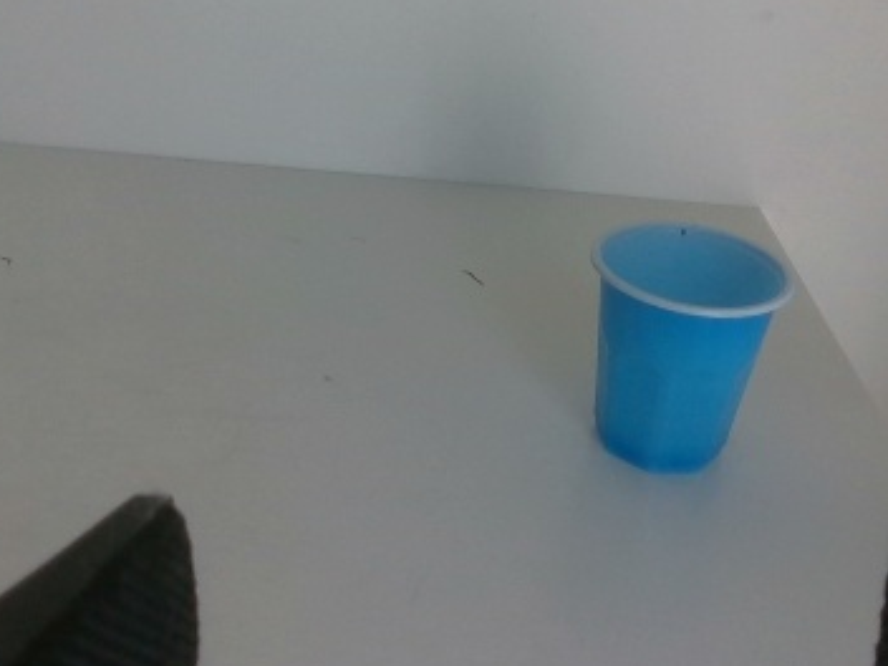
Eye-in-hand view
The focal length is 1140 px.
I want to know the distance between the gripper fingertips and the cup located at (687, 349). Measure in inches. Roughly 10.7 inches.
